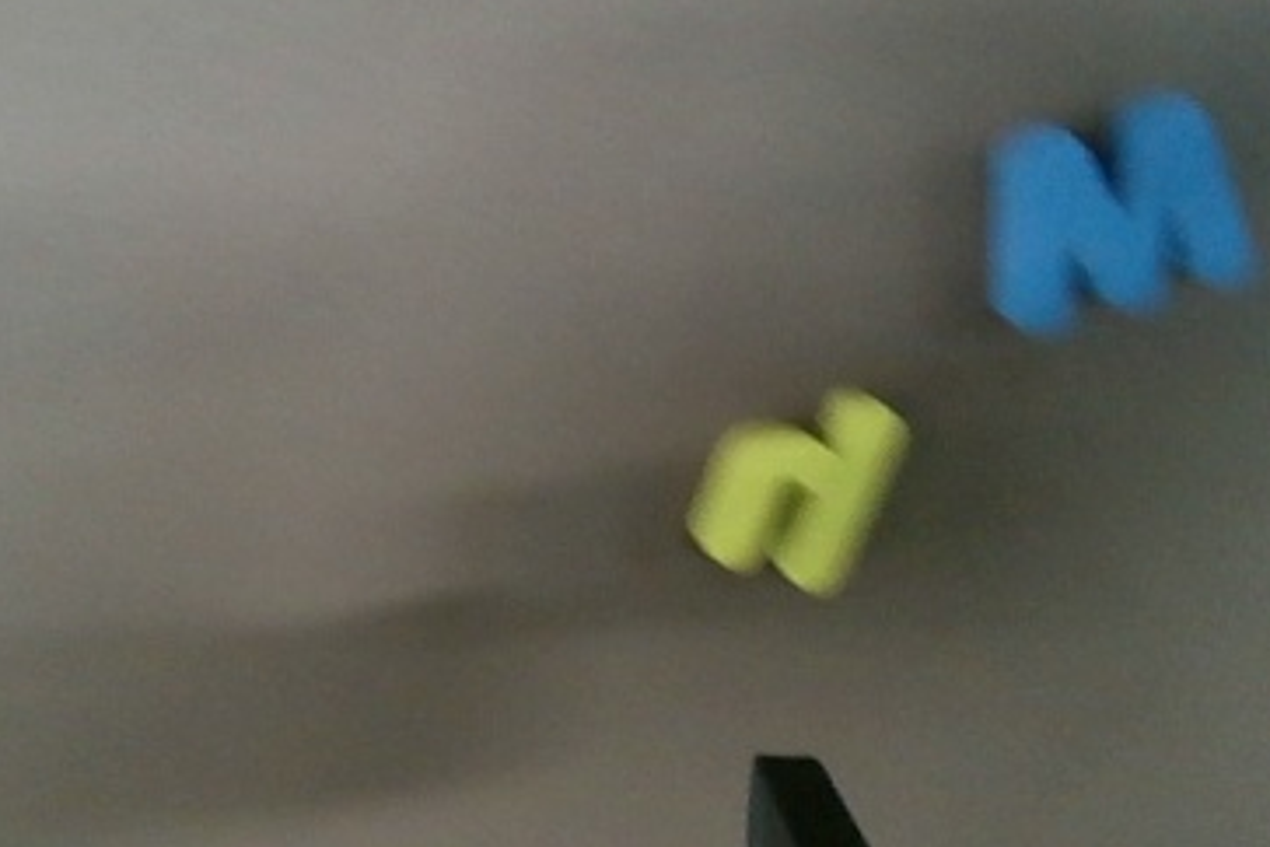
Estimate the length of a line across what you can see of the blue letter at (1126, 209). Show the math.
True span ~ 3.9 cm
Opposite edges: (987, 246), (1234, 181)
Apparent span = sqrt((1234 - 987)**2 + (246 - 181)**2) = 255 px
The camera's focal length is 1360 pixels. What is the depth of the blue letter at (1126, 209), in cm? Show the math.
Distance from the camera = focal length * true span / apparent span = 1360 * 3.9 / 255 = 20.8 cm
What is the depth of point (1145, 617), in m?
0.24
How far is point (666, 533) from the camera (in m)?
0.23
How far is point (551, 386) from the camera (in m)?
0.22
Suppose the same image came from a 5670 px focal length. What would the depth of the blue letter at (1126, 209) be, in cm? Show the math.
Distance from the camera = focal length * true span / apparent span = 5670 * 3.9 / 255 = 86.7 cm
